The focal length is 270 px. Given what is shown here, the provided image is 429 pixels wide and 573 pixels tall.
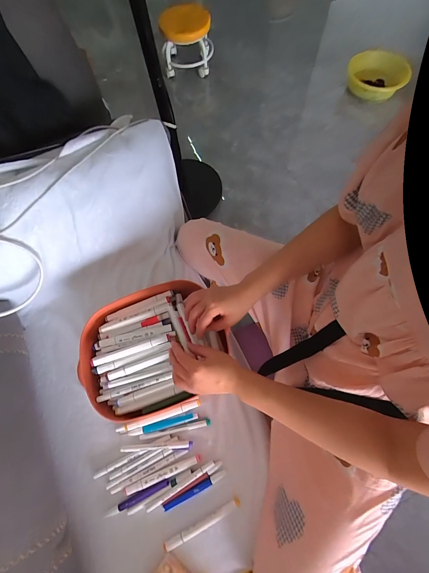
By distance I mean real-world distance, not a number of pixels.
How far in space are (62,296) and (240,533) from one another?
596mm

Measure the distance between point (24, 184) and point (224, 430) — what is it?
61.3cm

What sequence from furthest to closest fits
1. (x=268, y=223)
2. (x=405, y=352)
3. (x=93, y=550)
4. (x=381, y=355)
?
(x=268, y=223), (x=93, y=550), (x=381, y=355), (x=405, y=352)

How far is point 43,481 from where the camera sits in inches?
18.17

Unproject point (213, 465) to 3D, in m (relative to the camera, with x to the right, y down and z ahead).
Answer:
(-0.003, 0.334, 0.506)

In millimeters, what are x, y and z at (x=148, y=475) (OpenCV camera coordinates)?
(-124, 355, 512)

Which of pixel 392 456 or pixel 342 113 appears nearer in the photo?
pixel 392 456

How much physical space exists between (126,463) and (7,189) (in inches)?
22.43

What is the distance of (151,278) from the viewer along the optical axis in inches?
26.25

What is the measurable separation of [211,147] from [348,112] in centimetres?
66.5

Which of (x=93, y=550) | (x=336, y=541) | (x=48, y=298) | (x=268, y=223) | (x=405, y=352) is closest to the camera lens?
(x=405, y=352)

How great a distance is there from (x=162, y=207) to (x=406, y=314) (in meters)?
0.506

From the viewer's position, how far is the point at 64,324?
629 mm

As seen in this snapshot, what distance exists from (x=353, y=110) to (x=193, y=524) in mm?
1636

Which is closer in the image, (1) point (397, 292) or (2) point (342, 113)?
(1) point (397, 292)

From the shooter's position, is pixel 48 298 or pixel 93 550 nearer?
pixel 93 550

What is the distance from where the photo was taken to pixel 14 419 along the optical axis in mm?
486

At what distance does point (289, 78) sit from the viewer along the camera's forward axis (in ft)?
4.806

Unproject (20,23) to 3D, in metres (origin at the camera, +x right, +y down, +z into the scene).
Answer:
(-0.351, -0.476, 0.491)

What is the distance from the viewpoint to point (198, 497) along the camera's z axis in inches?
19.47

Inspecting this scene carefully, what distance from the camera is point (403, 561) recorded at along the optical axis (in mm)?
709

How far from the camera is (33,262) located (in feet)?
1.870

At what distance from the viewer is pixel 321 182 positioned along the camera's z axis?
46.80 inches
